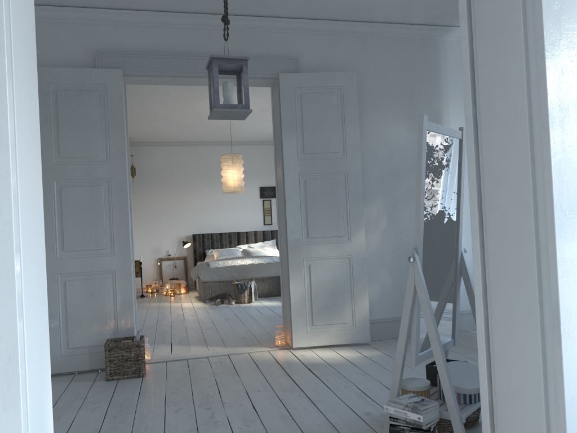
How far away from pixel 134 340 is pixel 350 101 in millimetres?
2604

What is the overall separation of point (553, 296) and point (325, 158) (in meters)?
3.07

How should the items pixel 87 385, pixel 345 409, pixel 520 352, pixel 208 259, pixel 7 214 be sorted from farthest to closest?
1. pixel 208 259
2. pixel 87 385
3. pixel 345 409
4. pixel 520 352
5. pixel 7 214

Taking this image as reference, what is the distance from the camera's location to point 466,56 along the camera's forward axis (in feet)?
5.38

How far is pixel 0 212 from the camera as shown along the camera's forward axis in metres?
0.98

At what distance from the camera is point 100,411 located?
9.67ft

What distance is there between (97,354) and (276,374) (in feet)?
4.67

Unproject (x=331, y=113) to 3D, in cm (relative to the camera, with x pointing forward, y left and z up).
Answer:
(427, -37, 96)

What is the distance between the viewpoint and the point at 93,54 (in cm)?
397

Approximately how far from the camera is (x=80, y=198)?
3844mm

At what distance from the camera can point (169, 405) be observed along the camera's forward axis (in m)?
2.99

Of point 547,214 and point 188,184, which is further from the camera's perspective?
point 188,184

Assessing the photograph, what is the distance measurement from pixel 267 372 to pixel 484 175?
2.48 metres

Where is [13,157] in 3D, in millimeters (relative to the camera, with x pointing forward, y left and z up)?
(1006, 554, 137)

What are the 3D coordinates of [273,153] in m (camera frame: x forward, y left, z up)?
(10.02, 0.31, 1.44)

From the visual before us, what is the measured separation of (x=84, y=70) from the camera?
153 inches

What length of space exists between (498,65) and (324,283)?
294cm

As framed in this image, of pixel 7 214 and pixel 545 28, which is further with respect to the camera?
pixel 545 28

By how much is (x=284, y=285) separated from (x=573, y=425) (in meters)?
3.25

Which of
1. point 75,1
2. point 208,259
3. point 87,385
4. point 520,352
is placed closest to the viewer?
point 520,352

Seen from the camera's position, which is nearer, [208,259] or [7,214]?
[7,214]

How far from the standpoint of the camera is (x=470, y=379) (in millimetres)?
2282

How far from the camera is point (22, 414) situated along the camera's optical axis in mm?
989
